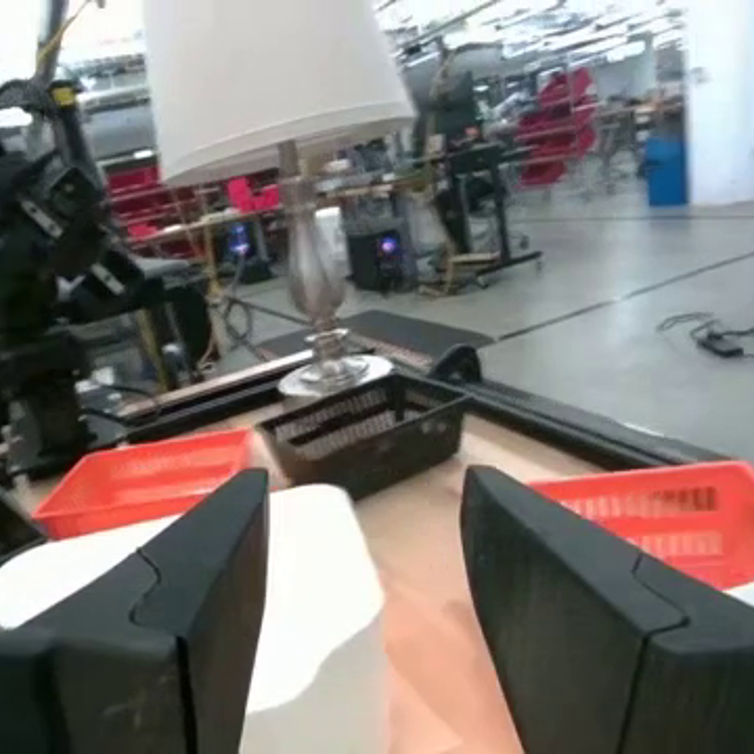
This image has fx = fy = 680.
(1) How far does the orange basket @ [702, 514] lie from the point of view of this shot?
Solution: About 37.5 cm
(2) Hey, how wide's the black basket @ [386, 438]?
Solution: About 16.1 cm
